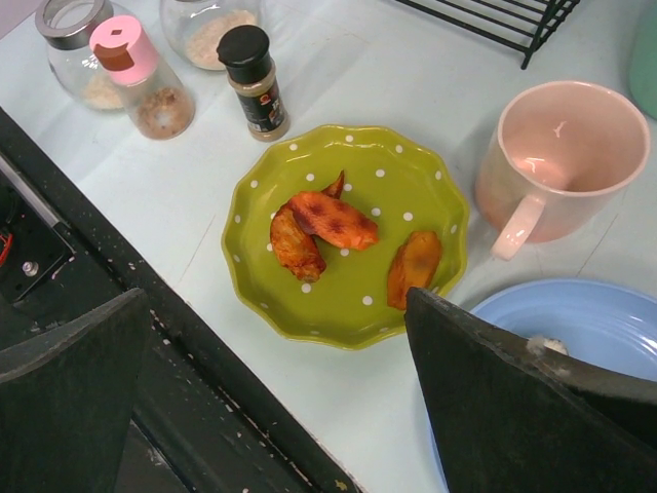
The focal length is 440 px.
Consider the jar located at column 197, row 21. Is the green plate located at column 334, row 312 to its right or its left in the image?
right
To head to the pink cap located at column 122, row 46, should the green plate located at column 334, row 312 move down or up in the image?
up
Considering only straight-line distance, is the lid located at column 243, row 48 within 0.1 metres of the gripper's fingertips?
no
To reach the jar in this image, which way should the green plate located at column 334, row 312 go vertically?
up
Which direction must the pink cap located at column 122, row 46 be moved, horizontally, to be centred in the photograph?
right
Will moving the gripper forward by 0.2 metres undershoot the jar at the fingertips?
yes
